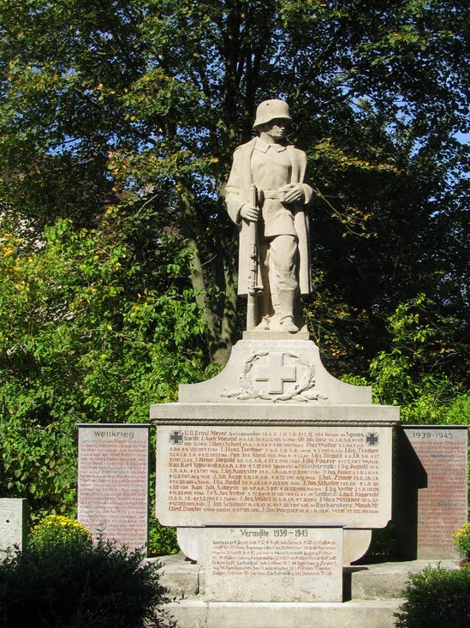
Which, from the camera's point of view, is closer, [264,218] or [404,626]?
[404,626]

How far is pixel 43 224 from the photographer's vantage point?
17.0 metres

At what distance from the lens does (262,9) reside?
16035 mm

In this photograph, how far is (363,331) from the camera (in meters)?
17.4

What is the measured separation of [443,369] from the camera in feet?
59.3

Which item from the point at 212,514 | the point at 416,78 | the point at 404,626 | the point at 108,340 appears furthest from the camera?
the point at 416,78

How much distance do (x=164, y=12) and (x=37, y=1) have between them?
1.93 metres

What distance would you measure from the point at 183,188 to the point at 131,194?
128cm

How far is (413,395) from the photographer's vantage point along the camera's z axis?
15057mm

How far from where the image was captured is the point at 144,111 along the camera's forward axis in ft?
47.9

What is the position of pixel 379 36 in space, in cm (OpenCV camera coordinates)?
(237, -454, 1599)

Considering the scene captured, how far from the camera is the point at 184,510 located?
9284mm

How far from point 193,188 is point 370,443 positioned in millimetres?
8487

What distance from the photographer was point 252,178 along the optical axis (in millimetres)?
10258

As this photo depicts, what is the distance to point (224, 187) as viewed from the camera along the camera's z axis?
631 inches

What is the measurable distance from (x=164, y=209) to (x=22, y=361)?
16.6 feet

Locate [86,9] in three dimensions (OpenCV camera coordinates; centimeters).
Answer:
(-233, -479, 1555)

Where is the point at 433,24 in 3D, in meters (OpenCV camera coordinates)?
(3.17, -4.62, 15.58)

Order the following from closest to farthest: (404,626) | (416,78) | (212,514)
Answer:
1. (404,626)
2. (212,514)
3. (416,78)

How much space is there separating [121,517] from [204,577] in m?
1.85

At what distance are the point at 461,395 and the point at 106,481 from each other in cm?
701

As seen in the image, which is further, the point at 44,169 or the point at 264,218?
the point at 44,169
